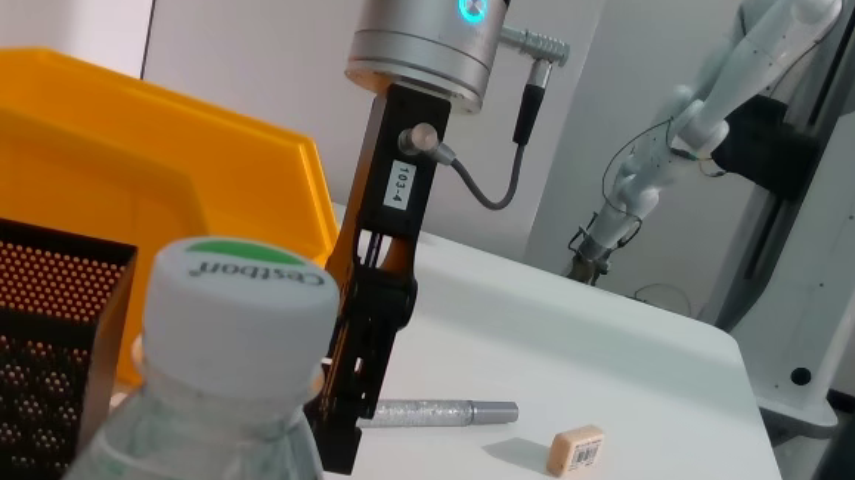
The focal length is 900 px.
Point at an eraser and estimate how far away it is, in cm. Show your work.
Position in the image: (576, 449)
Edge pixels: (548, 459), (601, 441)
Span in the image = √((601 − 548)² + (459 − 441)²) = 56 px
Actual span ≈ 3.2 cm
Depth = focal length × actual span ÷ span in the image = 900 × 3.2 ÷ 56 = 51.4 cm
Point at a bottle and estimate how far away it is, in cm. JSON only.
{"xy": [205, 458], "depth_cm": 15.3}
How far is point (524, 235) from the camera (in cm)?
88.4
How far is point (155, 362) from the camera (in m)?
0.15
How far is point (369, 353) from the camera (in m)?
0.33
